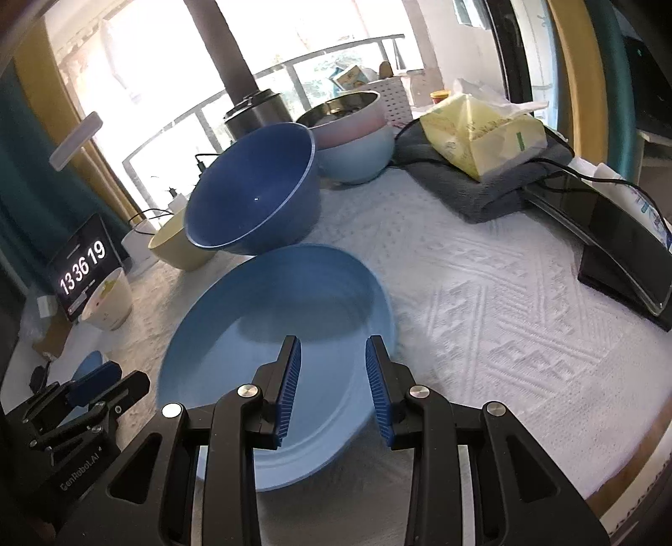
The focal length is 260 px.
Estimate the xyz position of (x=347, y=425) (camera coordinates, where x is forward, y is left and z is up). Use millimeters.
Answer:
(115, -8, -76)

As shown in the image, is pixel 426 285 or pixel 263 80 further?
pixel 263 80

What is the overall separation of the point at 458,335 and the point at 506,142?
172 millimetres

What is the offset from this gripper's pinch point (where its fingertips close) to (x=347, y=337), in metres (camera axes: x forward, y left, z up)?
(0.036, -0.009, -0.005)

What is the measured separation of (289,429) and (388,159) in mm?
302

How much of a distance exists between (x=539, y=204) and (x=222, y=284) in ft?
0.971

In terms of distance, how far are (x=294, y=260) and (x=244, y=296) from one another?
2.34 inches

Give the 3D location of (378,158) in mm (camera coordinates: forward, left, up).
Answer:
(284, -55, 138)

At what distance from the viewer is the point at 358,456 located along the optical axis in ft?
0.368

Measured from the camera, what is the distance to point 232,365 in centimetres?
18.6

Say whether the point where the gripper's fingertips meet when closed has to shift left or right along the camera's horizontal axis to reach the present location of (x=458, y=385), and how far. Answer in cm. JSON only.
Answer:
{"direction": "right", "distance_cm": 6.8}

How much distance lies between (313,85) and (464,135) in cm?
194.1

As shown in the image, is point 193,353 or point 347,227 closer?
point 193,353

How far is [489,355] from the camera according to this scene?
0.400 feet

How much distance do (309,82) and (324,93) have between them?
0.154 meters

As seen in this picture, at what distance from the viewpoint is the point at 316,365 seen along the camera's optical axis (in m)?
0.161

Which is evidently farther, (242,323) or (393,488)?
(242,323)

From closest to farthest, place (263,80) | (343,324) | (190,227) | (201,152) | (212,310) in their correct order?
(343,324) → (212,310) → (190,227) → (263,80) → (201,152)

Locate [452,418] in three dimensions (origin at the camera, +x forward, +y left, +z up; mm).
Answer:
(61, -35, -42)

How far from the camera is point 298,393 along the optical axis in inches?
5.94

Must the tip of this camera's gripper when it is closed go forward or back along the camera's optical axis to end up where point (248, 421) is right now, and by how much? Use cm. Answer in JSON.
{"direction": "back", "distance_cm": 6.4}

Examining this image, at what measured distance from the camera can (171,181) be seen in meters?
1.732

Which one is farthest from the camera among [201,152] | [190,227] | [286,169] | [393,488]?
[201,152]

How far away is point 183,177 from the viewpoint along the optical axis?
1751mm

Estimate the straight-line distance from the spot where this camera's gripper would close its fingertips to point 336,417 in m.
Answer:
0.043

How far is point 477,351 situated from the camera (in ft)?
0.419

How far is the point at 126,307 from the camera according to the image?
1.046 ft
